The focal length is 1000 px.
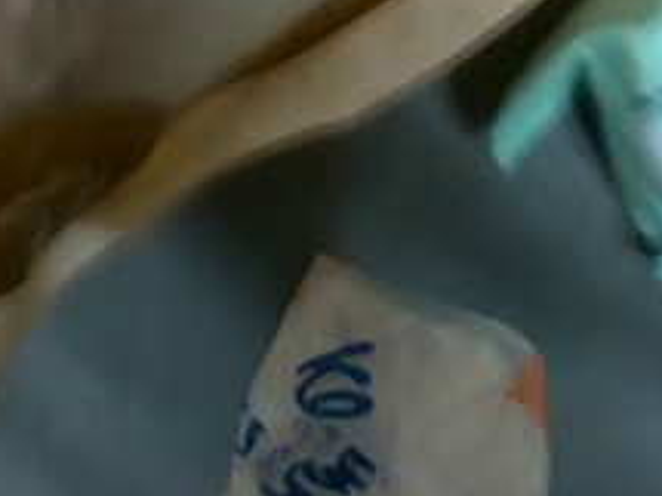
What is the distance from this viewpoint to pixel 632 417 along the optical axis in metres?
0.119

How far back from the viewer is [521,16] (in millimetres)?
89

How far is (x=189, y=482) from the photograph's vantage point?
11.8 cm

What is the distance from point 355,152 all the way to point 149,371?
34mm

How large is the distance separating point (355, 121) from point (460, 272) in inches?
0.84

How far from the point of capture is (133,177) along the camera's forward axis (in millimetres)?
86

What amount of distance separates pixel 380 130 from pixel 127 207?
0.091ft

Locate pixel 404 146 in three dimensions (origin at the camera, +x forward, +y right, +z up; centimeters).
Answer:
(10.3, 0.8, 1.0)

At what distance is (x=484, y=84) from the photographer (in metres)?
0.098

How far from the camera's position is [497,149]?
102 mm

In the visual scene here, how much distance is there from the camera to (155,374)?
0.112 m

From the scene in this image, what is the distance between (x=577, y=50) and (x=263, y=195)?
1.39 inches

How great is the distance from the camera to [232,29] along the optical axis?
0.258ft

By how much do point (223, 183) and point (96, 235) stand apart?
0.059 feet

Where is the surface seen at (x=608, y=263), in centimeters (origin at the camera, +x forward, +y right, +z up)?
(11.1, 3.1, -0.2)

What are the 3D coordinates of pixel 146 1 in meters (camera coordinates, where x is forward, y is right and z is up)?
(0.073, -0.013, 0.018)

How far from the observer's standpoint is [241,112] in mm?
87

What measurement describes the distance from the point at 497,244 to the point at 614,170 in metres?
0.015
